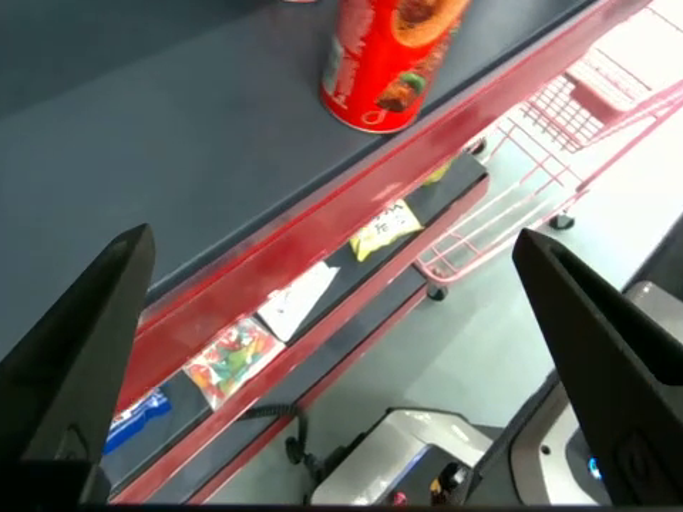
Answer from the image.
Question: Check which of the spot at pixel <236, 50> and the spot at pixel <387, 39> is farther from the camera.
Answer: the spot at pixel <236, 50>

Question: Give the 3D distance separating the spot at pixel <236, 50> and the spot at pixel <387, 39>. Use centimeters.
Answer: roughly 11.4 cm

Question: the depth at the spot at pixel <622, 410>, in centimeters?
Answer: roughly 8.7 cm

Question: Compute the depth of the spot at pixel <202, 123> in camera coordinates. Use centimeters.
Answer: roughly 27.1 cm

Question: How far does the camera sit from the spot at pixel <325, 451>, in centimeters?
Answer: roughly 104.3 cm

